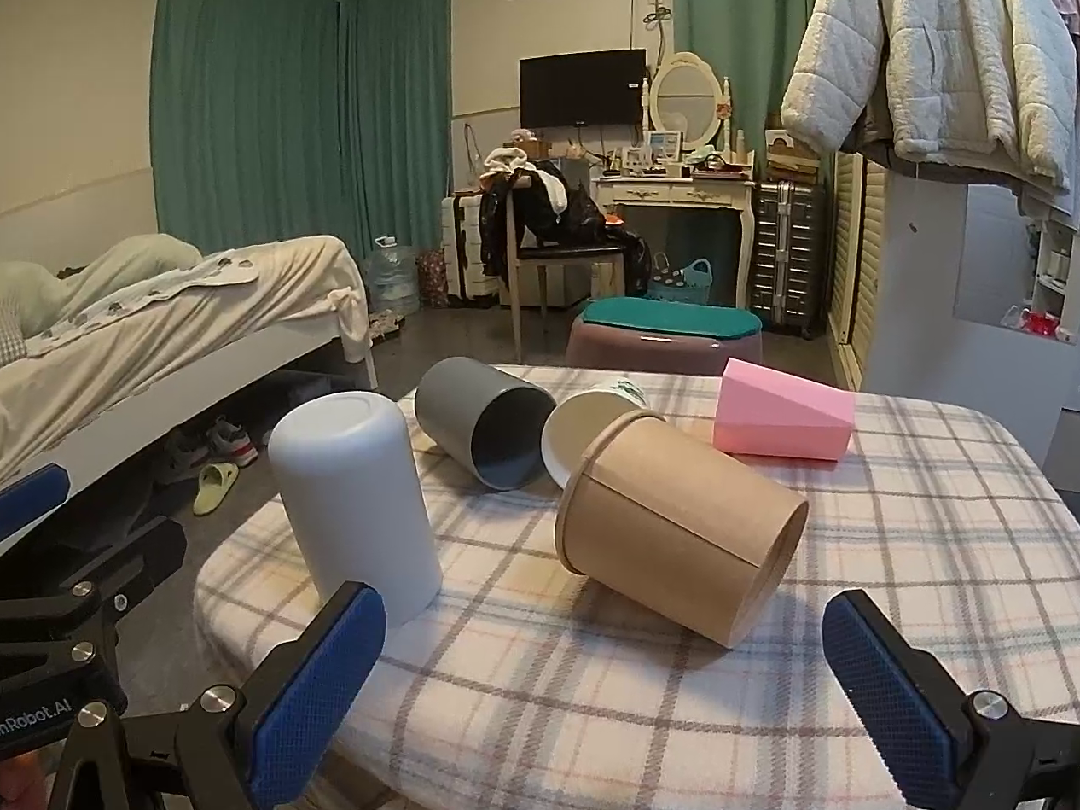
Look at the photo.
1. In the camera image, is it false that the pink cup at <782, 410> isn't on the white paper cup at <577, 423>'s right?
yes
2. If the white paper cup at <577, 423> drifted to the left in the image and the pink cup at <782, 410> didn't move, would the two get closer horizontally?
no
